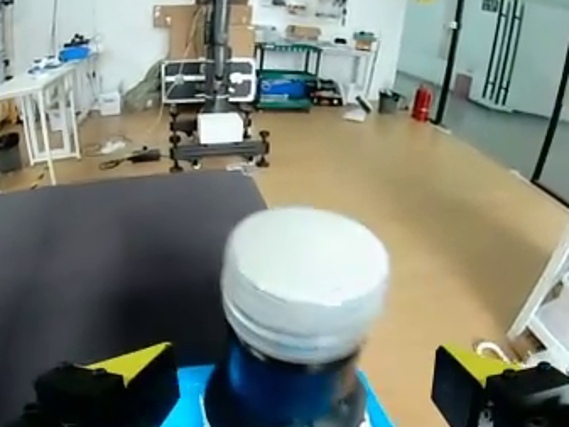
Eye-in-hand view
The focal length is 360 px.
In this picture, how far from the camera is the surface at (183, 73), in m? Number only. 3.10
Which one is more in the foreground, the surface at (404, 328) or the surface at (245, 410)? surface at (245, 410)
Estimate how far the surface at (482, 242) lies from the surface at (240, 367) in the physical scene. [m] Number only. 2.12
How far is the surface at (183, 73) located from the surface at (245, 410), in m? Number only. 3.44
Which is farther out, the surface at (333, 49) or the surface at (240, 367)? surface at (333, 49)
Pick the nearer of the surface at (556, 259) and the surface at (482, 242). surface at (556, 259)
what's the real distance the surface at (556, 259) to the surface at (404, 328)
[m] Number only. 0.66
